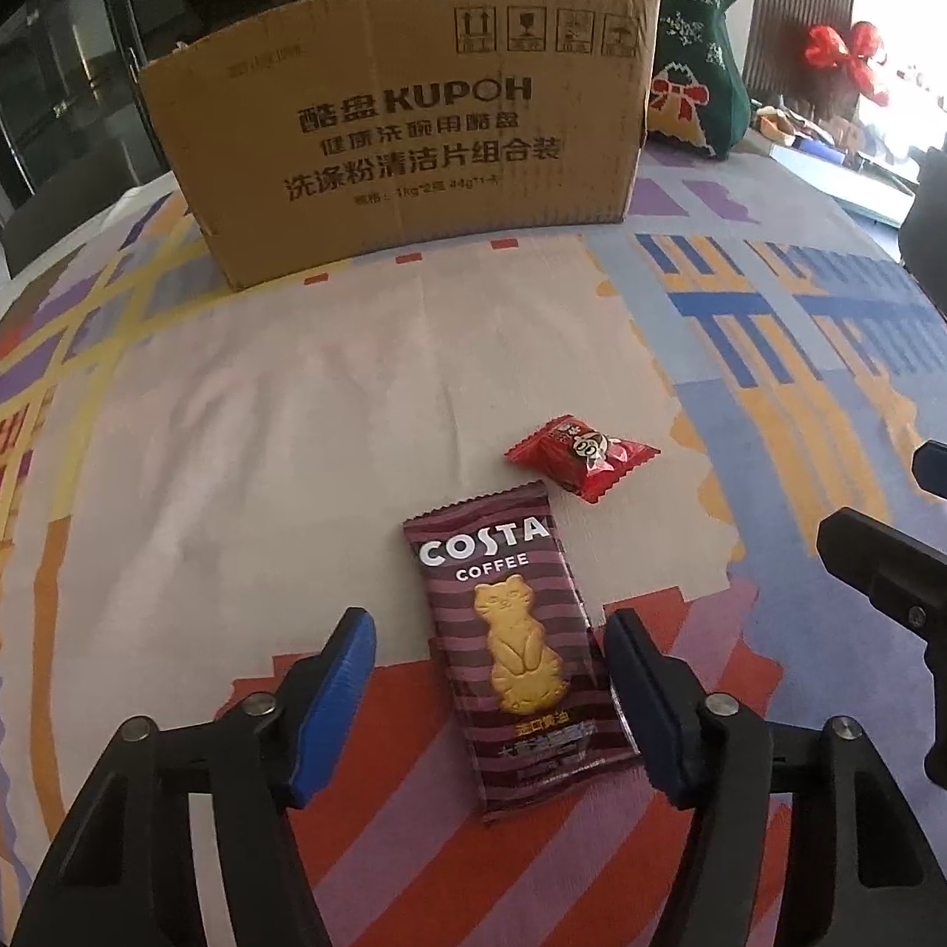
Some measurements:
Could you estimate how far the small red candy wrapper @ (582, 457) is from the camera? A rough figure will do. Its depth is about 13 centimeters.
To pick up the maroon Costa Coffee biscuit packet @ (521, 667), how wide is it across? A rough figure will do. I'd put it at 4 centimeters.
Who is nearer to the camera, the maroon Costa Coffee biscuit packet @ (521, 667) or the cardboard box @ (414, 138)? That would be the maroon Costa Coffee biscuit packet.
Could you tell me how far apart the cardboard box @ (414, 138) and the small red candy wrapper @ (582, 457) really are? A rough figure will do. Just about 16 centimeters.
